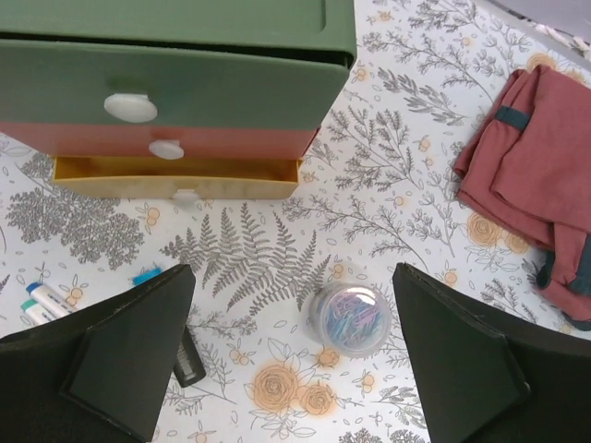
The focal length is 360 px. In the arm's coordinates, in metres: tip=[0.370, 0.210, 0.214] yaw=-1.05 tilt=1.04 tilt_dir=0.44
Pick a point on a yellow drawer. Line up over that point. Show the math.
Yellow drawer: pixel (251, 184)
Where the gripper would land: (268, 278)
Error right in the image ≈ -0.018 m
Error up in the image ≈ 0.075 m
Image right, in the arm's axes = (cos(yaw), sin(yaw)) = (cos(-1.05), sin(-1.05)) = (0.498, -0.867)
Image up, in the arm's axes = (-sin(yaw), cos(yaw)) = (0.867, 0.498)
Move = error right · image right + error up · image up = -0.018 · (0.498, -0.867) + 0.075 · (0.867, 0.498) = (0.056, 0.053) m
Target = tip + move = (0.370, 0.210) + (0.056, 0.053) = (0.426, 0.263) m
Distance to move = √(0.056² + 0.053²) = 0.077 m
Lined up before moving (within 0.02 m)? 0.077 ≥ 0.02, so no
